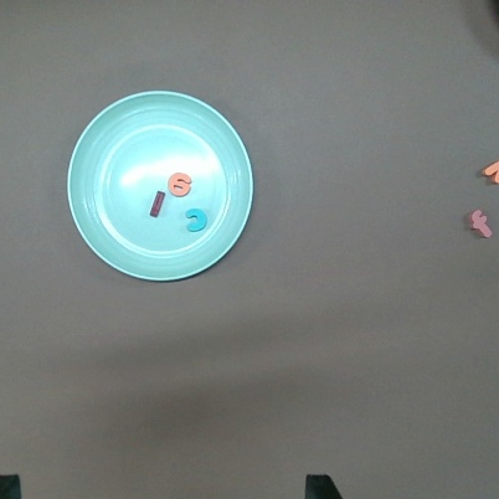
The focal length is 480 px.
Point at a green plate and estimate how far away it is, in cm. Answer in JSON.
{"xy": [111, 230], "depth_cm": 53.2}
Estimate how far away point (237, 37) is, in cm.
51.3
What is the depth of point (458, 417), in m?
0.576
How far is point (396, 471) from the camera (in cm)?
58.6
